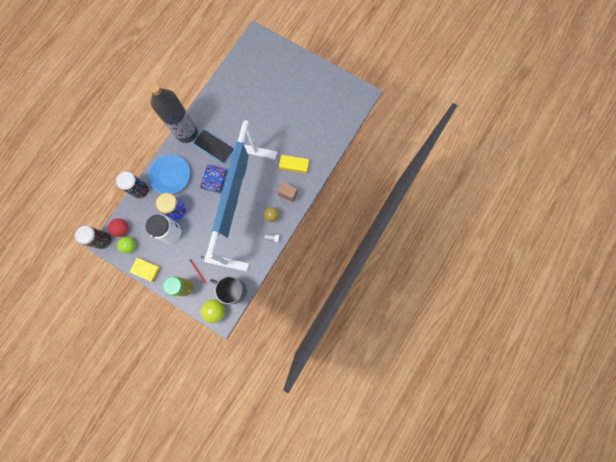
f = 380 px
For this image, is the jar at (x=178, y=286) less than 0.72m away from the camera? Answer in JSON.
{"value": false}
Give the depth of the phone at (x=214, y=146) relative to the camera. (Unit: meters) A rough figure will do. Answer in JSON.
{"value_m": 1.5}
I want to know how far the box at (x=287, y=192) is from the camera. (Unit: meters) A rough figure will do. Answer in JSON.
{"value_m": 1.4}
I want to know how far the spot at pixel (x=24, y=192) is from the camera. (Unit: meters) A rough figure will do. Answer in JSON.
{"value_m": 2.2}
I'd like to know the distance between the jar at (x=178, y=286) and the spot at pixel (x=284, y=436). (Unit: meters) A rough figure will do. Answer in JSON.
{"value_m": 1.2}
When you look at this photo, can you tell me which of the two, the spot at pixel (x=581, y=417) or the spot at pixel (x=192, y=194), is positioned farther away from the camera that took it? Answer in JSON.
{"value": "spot at pixel (x=581, y=417)"}
